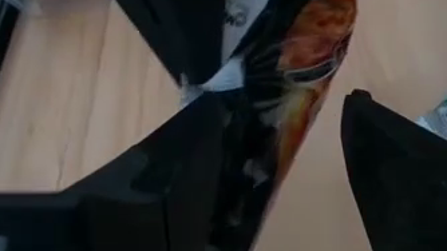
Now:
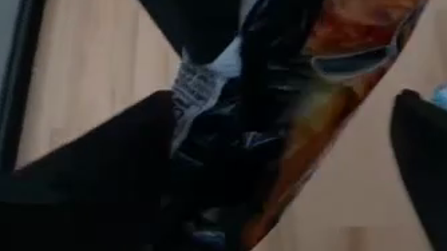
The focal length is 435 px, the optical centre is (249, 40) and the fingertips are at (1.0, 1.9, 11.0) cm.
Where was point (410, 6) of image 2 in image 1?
[342, 33]
